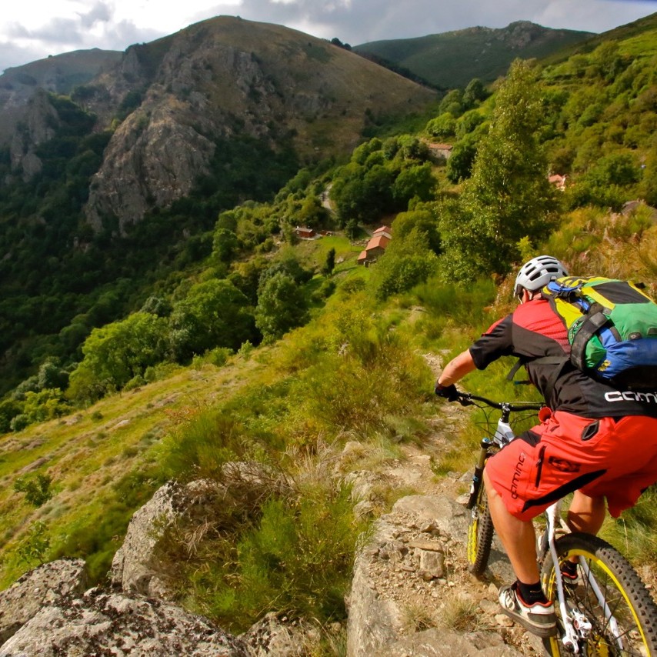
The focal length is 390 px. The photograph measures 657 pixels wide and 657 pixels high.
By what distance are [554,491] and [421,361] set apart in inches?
204

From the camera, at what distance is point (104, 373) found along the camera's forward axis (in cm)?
3959

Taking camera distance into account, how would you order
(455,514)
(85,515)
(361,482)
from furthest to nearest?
(85,515)
(361,482)
(455,514)

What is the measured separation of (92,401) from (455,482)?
38.0 metres

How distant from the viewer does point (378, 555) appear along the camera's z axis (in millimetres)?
3270

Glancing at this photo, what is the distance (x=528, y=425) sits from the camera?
4242 millimetres

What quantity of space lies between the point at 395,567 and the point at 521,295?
237cm

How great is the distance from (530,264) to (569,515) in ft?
5.56

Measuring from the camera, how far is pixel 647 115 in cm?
4691

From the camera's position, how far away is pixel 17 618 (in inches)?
149

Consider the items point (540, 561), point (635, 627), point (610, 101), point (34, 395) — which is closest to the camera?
point (635, 627)

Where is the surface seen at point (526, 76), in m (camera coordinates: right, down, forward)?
(5.56, -7.07, 11.09)

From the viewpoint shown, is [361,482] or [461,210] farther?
[461,210]

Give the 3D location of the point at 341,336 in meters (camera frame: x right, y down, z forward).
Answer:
(0.28, 0.18, 8.70)

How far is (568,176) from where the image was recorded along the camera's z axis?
136 ft

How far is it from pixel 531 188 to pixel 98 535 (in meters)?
12.7

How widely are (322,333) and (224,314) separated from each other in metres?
37.1

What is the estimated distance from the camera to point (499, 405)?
2.95 meters

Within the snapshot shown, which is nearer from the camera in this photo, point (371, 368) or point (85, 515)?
point (371, 368)

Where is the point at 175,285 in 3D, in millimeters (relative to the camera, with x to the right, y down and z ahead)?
(-28959, -8097, 74875)

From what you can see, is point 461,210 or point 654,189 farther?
point 654,189

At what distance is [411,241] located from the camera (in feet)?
117

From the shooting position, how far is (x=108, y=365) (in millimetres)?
40375
